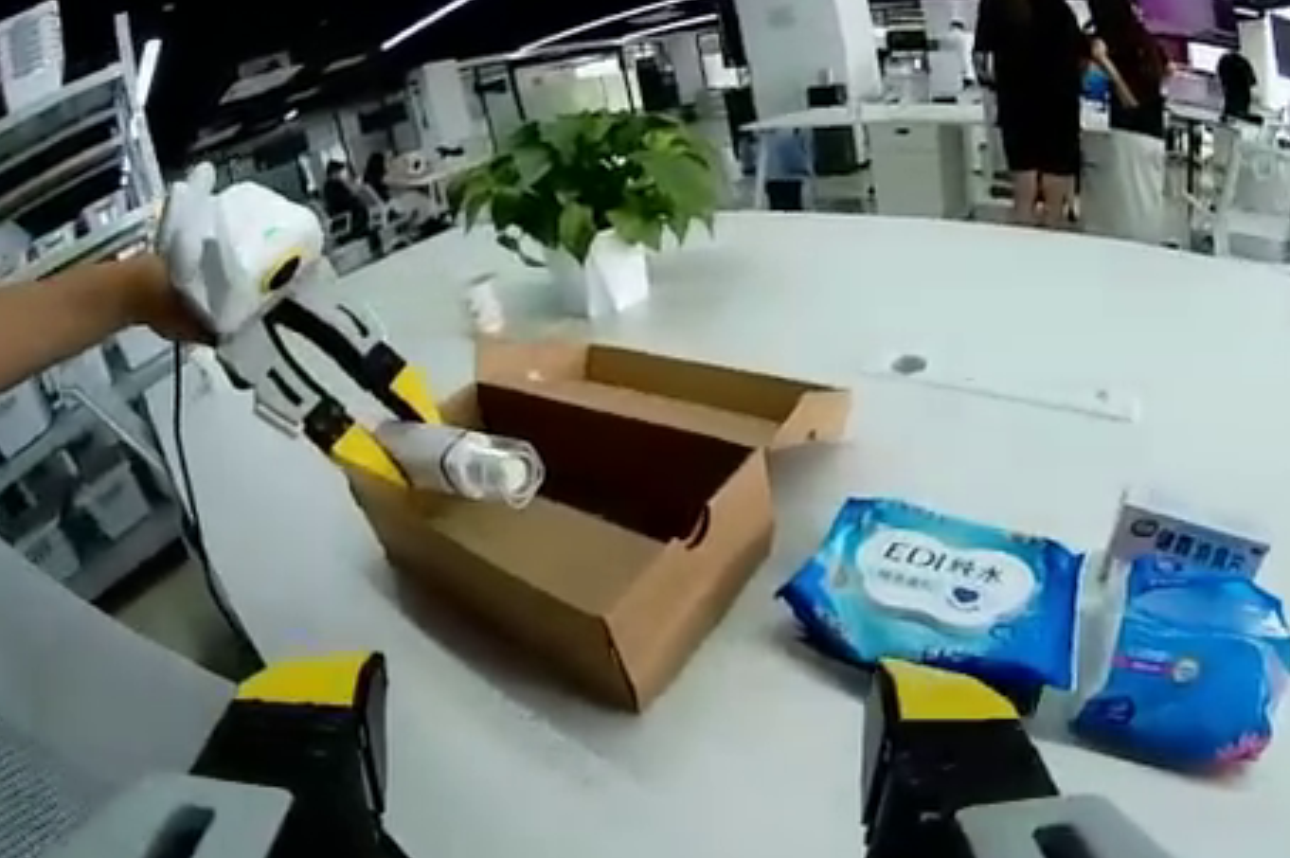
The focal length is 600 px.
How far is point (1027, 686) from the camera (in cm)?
22.9
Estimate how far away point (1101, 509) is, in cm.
33.7
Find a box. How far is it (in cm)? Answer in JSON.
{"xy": [612, 575], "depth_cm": 41.1}
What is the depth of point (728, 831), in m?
0.232
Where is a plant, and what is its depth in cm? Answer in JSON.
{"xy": [575, 177], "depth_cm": 75.3}
